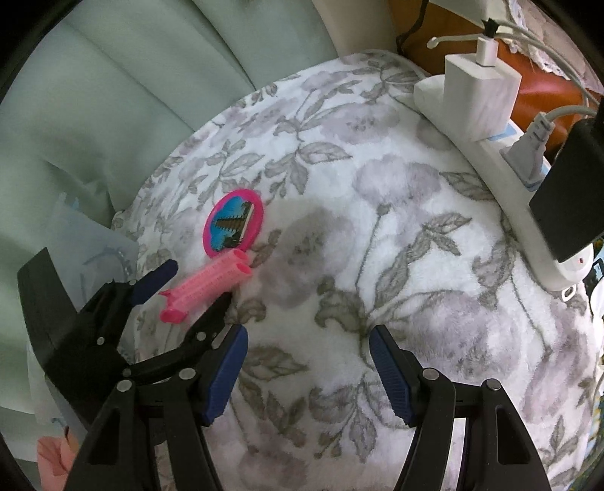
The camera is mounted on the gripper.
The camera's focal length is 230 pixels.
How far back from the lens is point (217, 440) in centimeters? 14.0
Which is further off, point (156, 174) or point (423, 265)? point (156, 174)
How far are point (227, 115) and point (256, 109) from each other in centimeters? 5.4
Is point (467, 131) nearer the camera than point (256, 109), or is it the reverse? point (467, 131)
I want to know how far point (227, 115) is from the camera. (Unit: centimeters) 26.2
